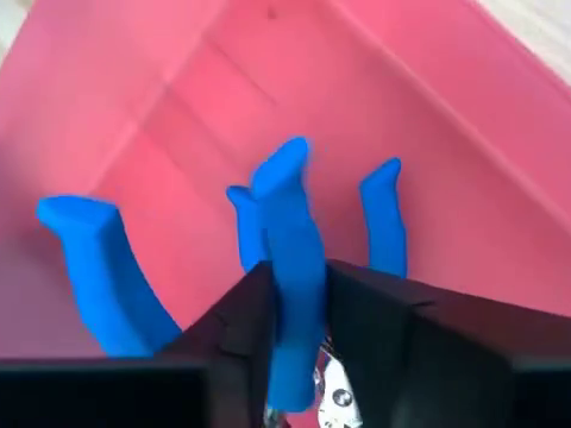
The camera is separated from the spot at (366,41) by 14 centimetres.
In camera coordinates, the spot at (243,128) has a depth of 16 centimetres.
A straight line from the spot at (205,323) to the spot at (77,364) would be 3 centimetres long.
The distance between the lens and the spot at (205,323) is 7 centimetres.
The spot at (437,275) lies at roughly 15 centimetres from the camera.
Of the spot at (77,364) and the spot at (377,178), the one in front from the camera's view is the spot at (77,364).
